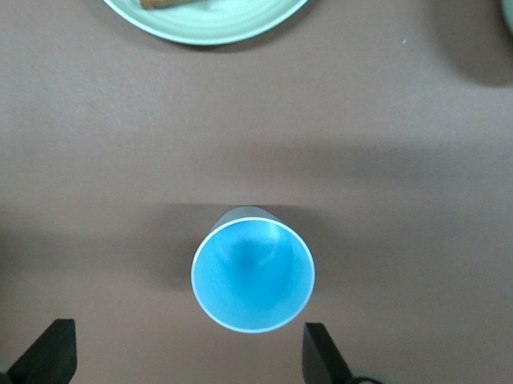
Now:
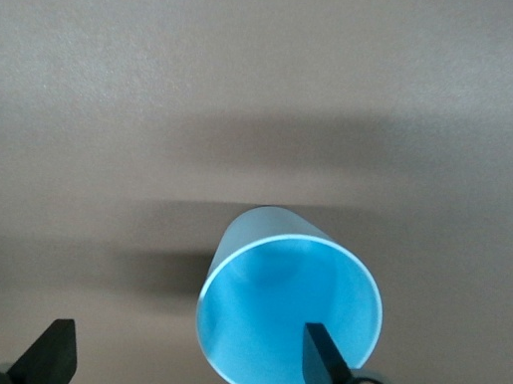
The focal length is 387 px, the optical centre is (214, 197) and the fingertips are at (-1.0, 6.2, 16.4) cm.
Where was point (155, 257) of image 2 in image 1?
[165, 245]
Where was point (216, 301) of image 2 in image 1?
[208, 271]
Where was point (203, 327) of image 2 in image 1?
[197, 287]
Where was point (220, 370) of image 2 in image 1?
[212, 314]
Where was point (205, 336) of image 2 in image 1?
[199, 293]
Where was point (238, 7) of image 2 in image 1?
[221, 66]
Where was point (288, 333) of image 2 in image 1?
[258, 296]
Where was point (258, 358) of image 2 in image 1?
[237, 309]
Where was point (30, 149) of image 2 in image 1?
[74, 167]
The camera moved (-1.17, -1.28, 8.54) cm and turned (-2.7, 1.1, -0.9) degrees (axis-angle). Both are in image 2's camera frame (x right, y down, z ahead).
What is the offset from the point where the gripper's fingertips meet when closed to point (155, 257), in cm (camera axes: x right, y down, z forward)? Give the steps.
Match in image 1: (165, 245)
Lens distortion: small
Corrected for the turn = (165, 245) rotated by (2.7, -1.1, 0.9) degrees = (157, 226)
Shift in y = 226 - 257 = -31 px
Pixels from centre = 226 - 197 = 29 px
Depth = (focal length × move down - pixels from centre × move ahead) / shift = (387 × (-1.28) - 29 × 8.54) / (-31) = (-495.36 - 247.66) / (-31) = -743.02 / (-31) = 24.0 cm
Right of the camera = (x - centre x) × depth / focal length = (155 - 214) × 24.0 / 387 = -3.7 cm
Down from the camera = (y - centre y) × depth / focal length = (257 - 197) × 24.0 / 387 = 3.7 cm
From the fingertips = (right, down, depth) - fingertips = (-3.7, 3.7, 24.0) - (-1.0, 6.2, 16.4) = (-2.7, -2.5, 7.6) cm
Would closing now pinch that exact spot? no
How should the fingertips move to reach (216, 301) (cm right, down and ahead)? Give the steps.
Match in image 1: (208, 271)
Lens distortion: small
Corrected for the turn = (208, 271) rotated by (2.7, -1.1, 0.9) degrees = (200, 252)
Shift in y = 252 - 301 = -49 px
Pixels from centre = 252 - 197 = 55 px
Depth = (focal length × move down - pixels from centre × move ahead) / shift = (387 × (-1.28) - 55 × 8.54) / (-49) = (-495.36 - 469.7) / (-49) = -965.06 / (-49) = 19.7 cm
Right of the camera = (x - centre x) × depth / focal length = (216 - 214) × 19.7 / 387 = 0.1 cm
Down from the camera = (y - centre y) × depth / focal length = (301 - 197) × 19.7 / 387 = 5.3 cm
From the fingertips = (right, down, depth) - fingertips = (0.1, 5.3, 19.7) - (-1.0, 6.2, 16.4) = (1.1, -0.9, 3.3) cm
Would closing now pinch that exact spot? no
